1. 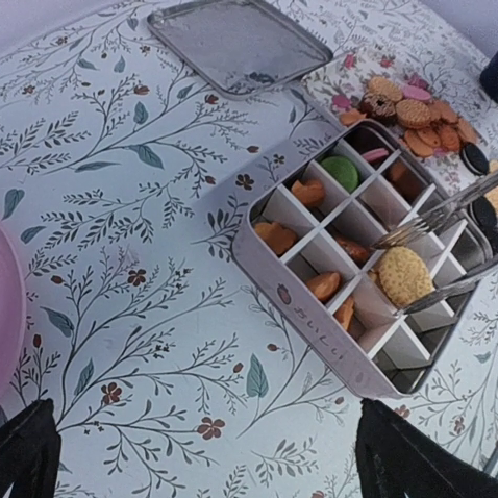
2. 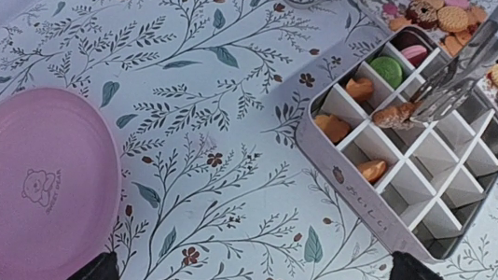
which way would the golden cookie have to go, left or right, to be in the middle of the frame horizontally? Left
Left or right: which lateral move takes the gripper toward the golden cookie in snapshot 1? Right
